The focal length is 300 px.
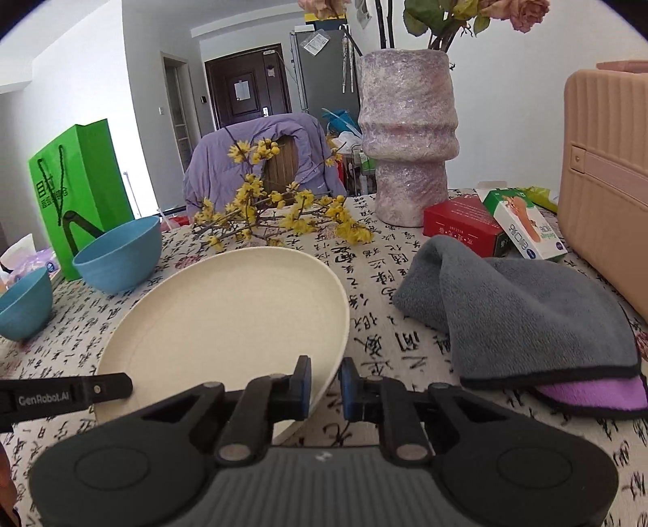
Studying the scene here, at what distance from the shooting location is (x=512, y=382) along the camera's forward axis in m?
0.148

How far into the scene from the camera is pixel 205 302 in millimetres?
226

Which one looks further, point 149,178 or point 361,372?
point 149,178

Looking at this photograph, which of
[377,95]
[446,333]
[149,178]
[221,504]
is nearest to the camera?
[221,504]

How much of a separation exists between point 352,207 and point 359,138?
1678 millimetres

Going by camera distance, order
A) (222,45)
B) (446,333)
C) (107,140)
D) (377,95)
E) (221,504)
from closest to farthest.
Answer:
(221,504) → (446,333) → (377,95) → (107,140) → (222,45)

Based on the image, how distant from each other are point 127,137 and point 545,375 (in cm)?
303.6

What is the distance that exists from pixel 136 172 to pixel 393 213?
276.1cm

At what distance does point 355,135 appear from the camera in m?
1.913

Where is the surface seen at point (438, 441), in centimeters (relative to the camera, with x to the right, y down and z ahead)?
(3.1, 4.0, 7.1)

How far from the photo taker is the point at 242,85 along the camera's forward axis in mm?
3643

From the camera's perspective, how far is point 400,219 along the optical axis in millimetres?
391

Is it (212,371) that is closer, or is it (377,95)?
(212,371)

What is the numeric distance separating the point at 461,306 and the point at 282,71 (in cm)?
477.7

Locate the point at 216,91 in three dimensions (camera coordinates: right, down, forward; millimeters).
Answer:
(-1662, -3087, 3652)

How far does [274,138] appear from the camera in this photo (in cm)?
93.3

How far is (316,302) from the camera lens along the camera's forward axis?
0.639 ft

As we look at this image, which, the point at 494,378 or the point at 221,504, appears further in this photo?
the point at 494,378

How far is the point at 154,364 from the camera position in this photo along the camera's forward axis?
18.6cm

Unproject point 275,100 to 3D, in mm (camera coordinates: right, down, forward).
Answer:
(-745, -2893, 3818)

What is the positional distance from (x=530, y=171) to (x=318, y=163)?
0.663 m

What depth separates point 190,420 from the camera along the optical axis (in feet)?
0.212

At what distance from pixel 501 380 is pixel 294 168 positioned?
956 millimetres
